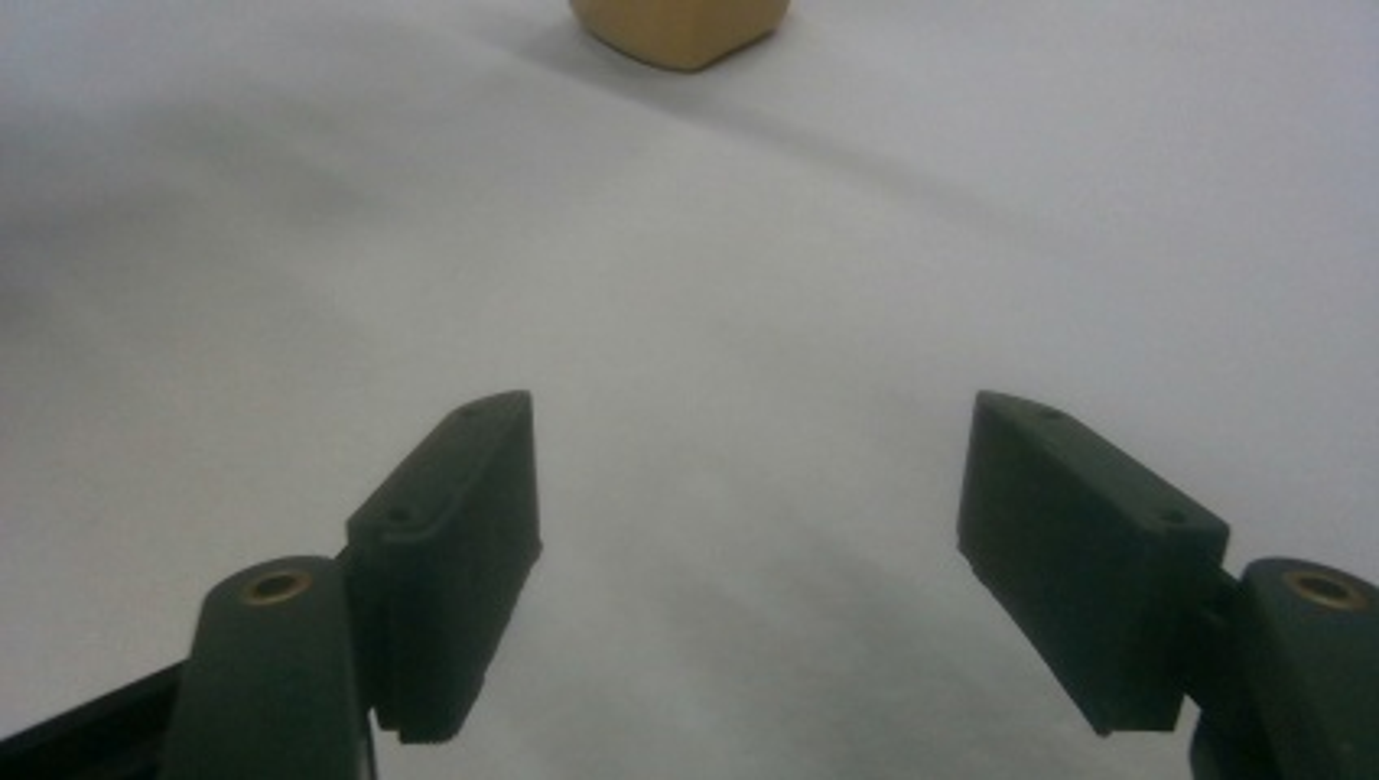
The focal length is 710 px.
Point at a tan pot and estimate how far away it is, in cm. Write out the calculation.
Pixel: (678, 34)
Edge pixels: (593, 35), (765, 35)
Apparent size = 765 − 593 = 172 px
True size ≈ 6.1 cm
Depth = focal length × true size / apparent size = 710 × 6.1 / 172 = 25.2 cm
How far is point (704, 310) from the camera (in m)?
0.173
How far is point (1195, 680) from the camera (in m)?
0.066
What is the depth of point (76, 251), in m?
0.206
